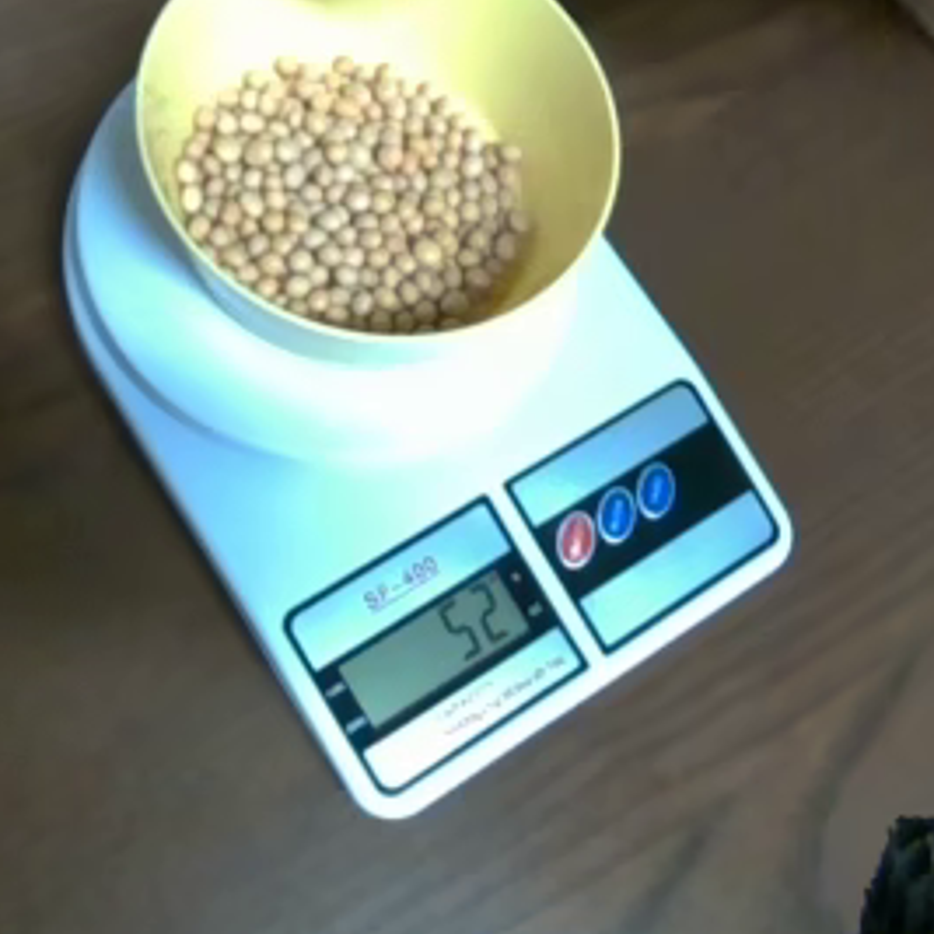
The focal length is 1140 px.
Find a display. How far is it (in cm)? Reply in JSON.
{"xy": [470, 624], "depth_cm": 30.8}
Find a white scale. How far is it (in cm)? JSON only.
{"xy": [484, 515], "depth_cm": 31.4}
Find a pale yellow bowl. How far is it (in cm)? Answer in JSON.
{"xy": [470, 29], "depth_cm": 30.7}
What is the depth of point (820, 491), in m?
0.354
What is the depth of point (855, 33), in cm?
40.9
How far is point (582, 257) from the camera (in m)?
0.270
